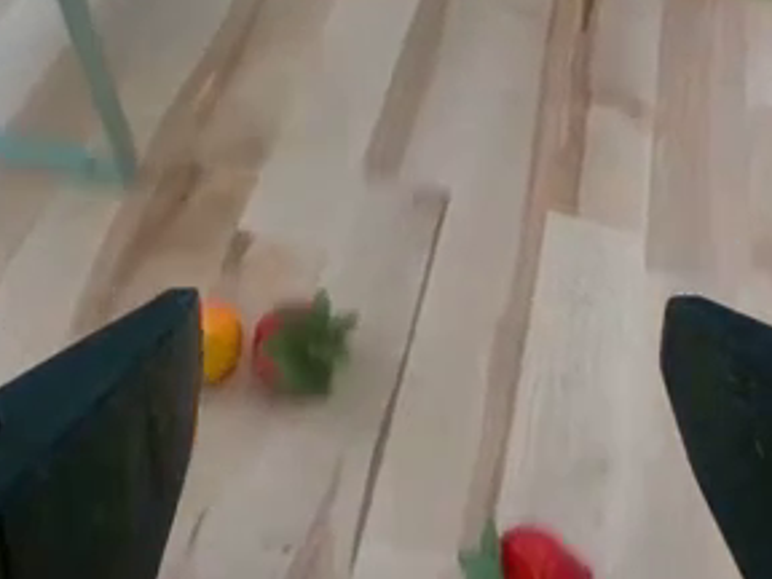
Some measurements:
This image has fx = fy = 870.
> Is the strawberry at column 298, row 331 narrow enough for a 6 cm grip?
yes
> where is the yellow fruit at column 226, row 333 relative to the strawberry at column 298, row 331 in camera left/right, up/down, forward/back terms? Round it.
3 cm left / 0 cm down / 1 cm forward
